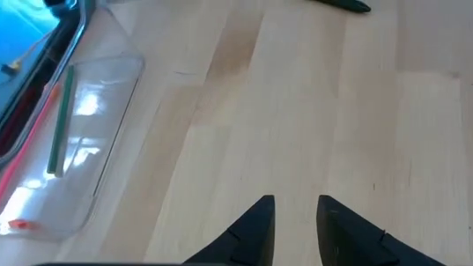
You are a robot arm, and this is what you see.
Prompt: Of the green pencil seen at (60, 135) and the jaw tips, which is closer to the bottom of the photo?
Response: the jaw tips

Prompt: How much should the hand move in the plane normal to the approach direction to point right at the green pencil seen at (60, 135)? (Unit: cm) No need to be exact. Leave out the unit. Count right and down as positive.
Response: -26, 3

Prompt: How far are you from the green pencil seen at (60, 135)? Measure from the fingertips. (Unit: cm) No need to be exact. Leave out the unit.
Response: 34

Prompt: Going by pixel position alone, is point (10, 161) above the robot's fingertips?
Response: yes

